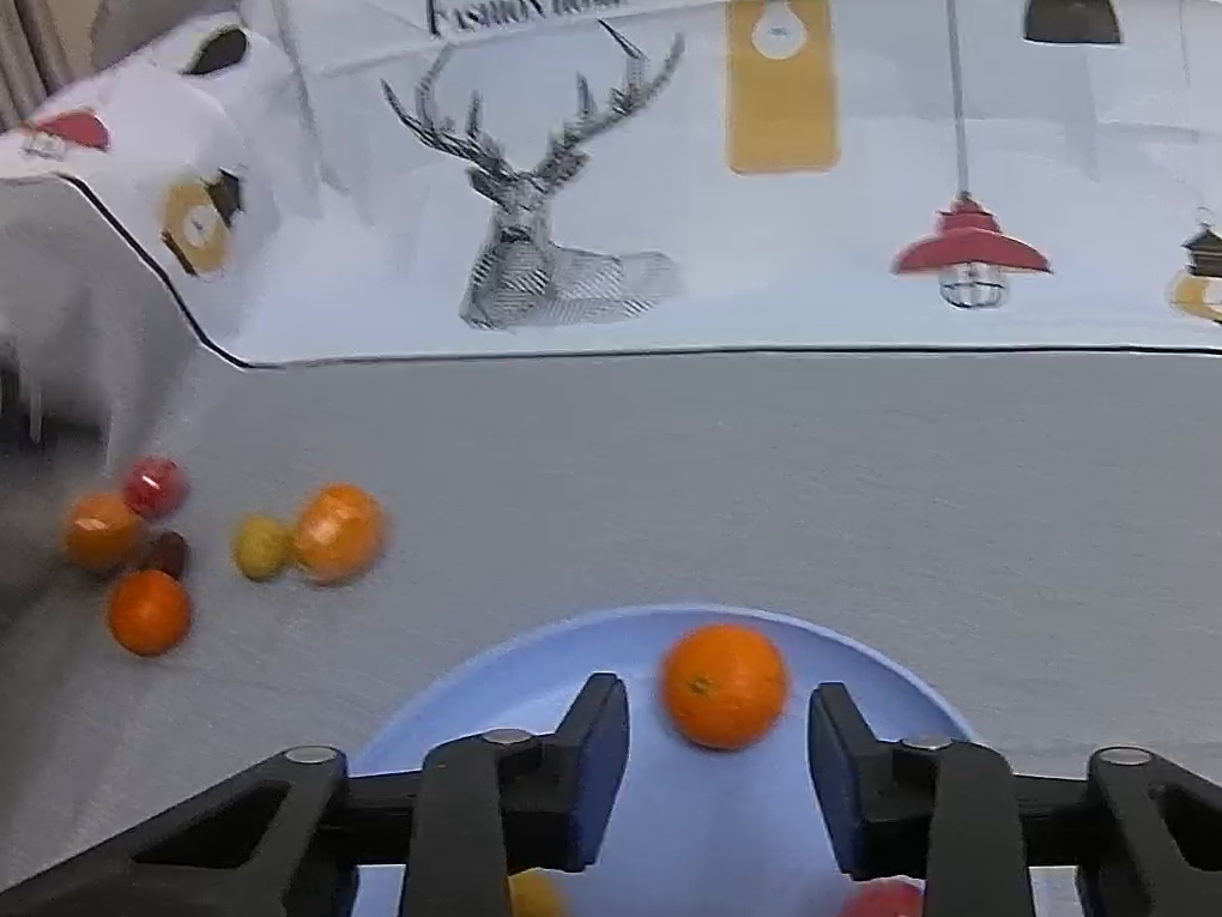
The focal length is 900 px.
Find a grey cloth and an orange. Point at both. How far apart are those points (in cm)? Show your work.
Grey cloth: pixel (968, 504), depth ≈ 33.5 cm
Orange: pixel (725, 686), depth ≈ 25.6 cm
Difference in the image plane ≈ 10.7 cm
Depth difference = 33.5 − 25.6 = 7.9 cm
Distance = √(difference in the image plane² + depth difference²) = √(10.7² + 7.9²) = 13.3 cm
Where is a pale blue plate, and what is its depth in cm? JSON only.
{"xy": [489, 683], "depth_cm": 27.5}
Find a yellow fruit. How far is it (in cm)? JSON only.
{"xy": [537, 905], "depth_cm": 22.9}
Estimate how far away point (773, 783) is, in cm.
25.5
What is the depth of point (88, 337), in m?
0.38
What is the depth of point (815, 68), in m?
0.47
